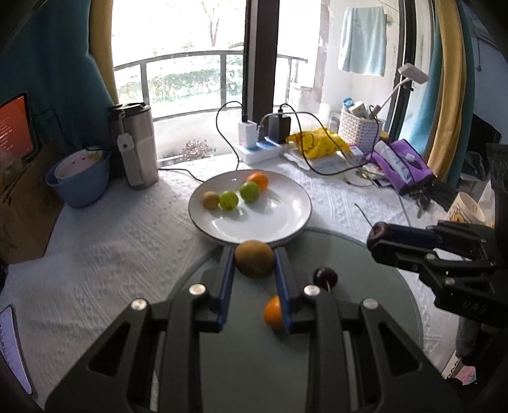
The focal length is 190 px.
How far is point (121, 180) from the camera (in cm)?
35.8
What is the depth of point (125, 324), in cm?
5.2
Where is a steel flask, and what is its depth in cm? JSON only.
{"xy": [138, 146], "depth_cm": 28.5}
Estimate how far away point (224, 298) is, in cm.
7.8
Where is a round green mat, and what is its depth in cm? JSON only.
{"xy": [254, 366], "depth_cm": 13.4}
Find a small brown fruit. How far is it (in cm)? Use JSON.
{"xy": [254, 258], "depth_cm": 10.8}
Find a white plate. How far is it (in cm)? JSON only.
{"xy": [285, 223], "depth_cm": 27.5}
